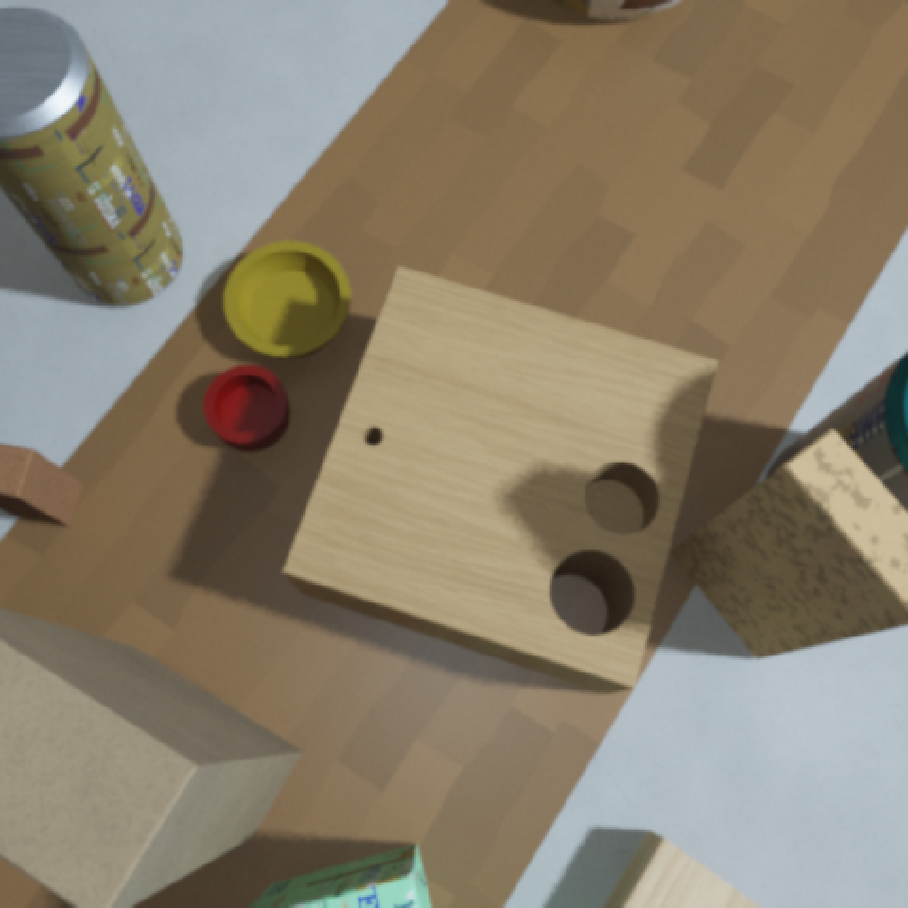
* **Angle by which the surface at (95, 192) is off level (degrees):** 90
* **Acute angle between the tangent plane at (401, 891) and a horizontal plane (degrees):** 1
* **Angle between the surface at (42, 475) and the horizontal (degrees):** 90
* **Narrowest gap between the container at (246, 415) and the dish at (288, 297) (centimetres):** 0.6
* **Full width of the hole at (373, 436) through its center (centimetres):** 0.8
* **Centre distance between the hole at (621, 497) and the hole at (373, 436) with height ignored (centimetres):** 9.7
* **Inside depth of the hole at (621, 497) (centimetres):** 2.7
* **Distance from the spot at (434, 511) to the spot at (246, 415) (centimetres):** 11.3
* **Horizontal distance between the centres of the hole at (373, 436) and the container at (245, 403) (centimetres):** 6.5
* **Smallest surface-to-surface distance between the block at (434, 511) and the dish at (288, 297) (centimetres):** 2.1
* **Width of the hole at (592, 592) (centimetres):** 3.1
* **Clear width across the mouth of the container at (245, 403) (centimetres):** 2.7
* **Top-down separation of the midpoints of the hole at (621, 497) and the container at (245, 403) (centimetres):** 16.1
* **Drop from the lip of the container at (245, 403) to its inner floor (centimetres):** 1.2
